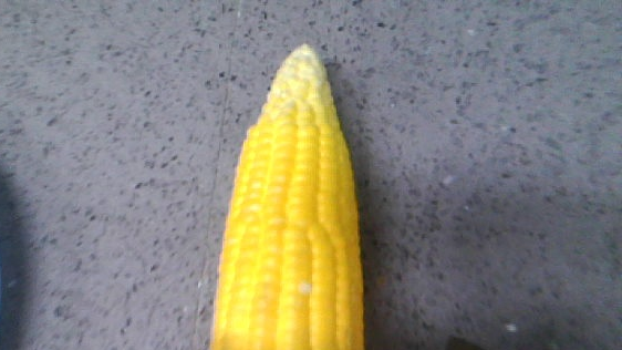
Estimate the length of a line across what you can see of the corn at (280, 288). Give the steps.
Real size ≈ 4.4 cm
Edge pixels: (218, 287), (361, 291)
Size in the image = √((361 − 218)² + (291 − 287)²) = 143 px
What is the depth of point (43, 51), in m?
0.246
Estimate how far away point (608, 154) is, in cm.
19.5
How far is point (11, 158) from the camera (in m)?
0.236
